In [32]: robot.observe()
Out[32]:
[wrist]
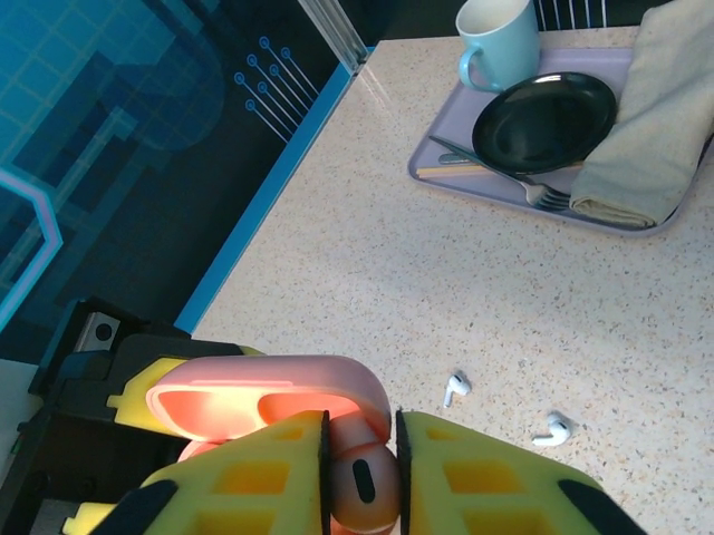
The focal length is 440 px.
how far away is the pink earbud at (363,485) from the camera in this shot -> 3.1 in
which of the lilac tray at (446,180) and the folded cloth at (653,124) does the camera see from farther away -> the lilac tray
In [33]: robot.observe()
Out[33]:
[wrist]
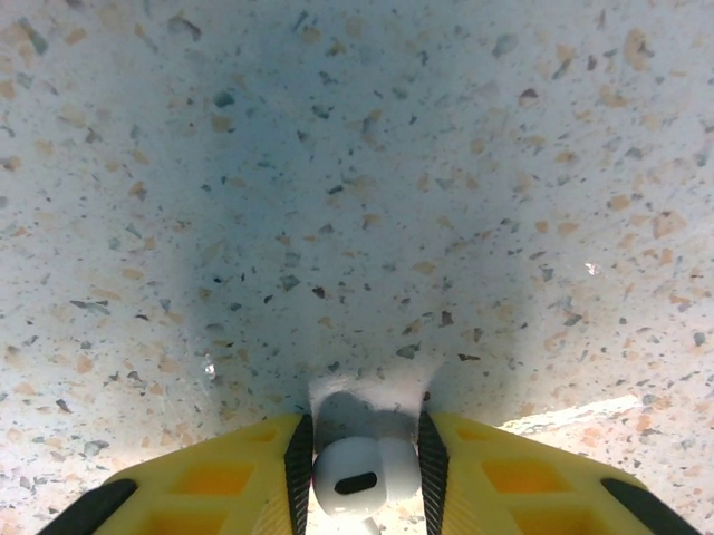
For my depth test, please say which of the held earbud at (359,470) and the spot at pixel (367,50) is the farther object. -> the held earbud at (359,470)
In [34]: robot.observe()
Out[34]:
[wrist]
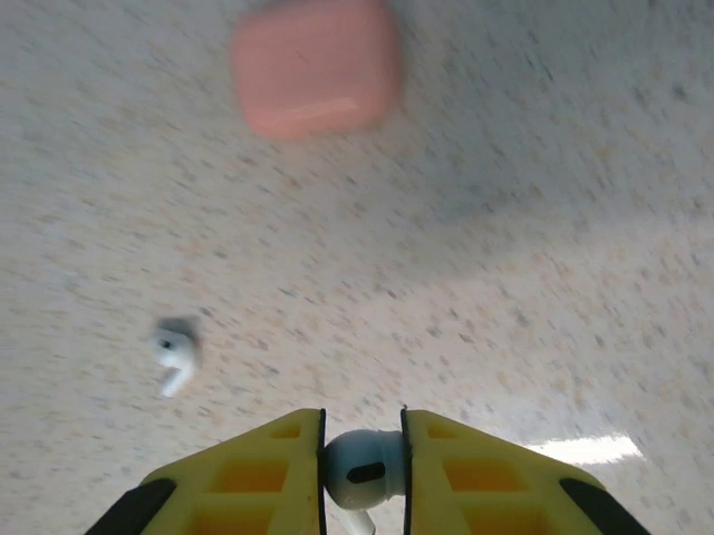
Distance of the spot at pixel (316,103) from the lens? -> 5.7 in
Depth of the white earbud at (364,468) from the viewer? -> 3.3 in
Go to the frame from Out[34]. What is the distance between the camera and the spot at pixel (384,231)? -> 6.5 in
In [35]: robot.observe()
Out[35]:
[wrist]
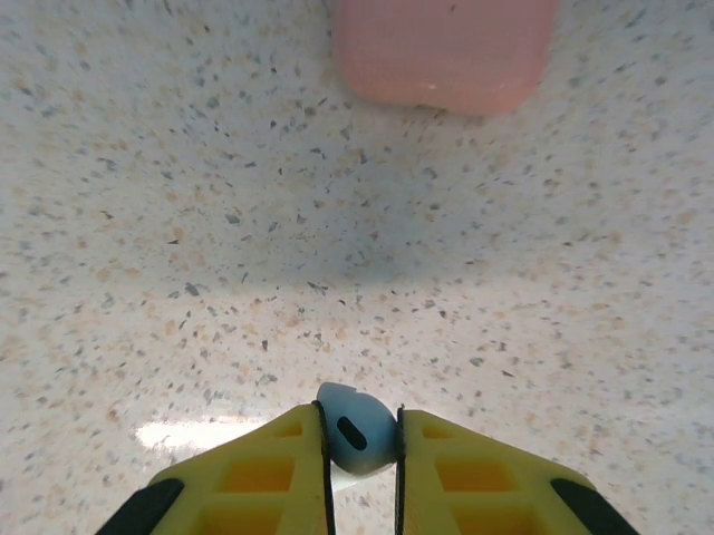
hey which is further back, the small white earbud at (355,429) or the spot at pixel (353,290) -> the spot at pixel (353,290)
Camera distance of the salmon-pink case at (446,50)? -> 4.4 in
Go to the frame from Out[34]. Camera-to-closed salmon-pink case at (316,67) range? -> 5.6 in
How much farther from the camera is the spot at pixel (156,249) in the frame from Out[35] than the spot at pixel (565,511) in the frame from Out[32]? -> 3.2 in
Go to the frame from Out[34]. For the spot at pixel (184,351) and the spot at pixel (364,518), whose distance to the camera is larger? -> the spot at pixel (184,351)
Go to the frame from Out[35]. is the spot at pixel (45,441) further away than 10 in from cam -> no
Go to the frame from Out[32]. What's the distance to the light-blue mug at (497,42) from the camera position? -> 18.8 in
